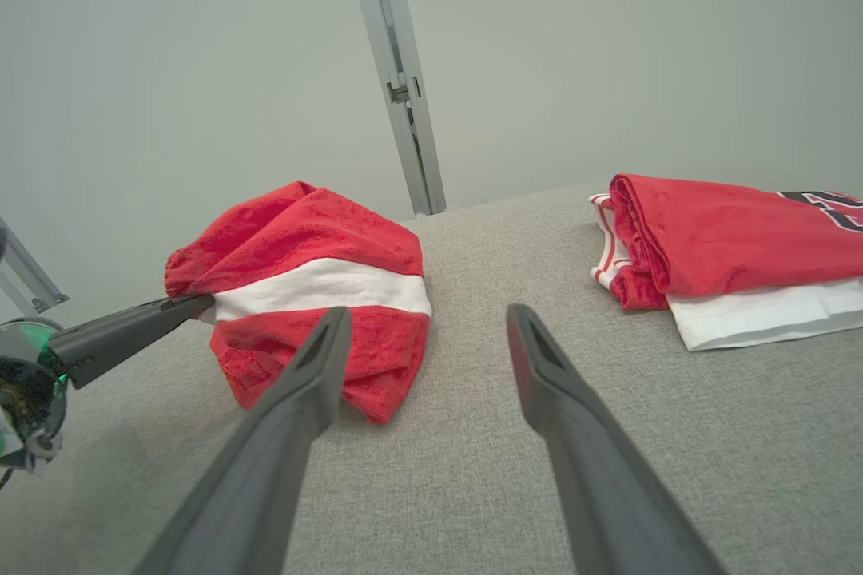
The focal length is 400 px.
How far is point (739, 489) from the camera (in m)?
0.18
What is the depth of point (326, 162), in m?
0.81
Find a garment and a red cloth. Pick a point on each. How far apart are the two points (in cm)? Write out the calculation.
Garment: pixel (299, 254), depth: about 24.8 cm
Red cloth: pixel (721, 238), depth: about 26.8 cm
Difference in the image plane: about 28.5 cm
Depth difference = 26.8 - 24.8 = 2.0 cm
Straight-line distance = sqrt(difference in the image plane^2 + depth difference^2) = sqrt(28.5^2 + 2.0^2) = 28.6 cm
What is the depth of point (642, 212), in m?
0.29
